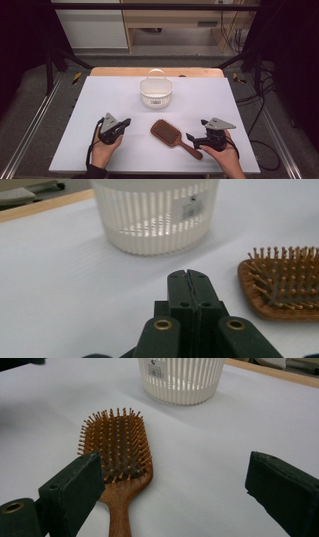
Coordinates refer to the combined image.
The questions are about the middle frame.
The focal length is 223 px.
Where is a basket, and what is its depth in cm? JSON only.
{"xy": [153, 201], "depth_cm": 22.0}
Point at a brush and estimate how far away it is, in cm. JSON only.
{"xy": [313, 284], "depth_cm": 20.6}
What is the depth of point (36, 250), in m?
0.286
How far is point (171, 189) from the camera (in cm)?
21.6
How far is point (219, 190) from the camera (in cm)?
42.5
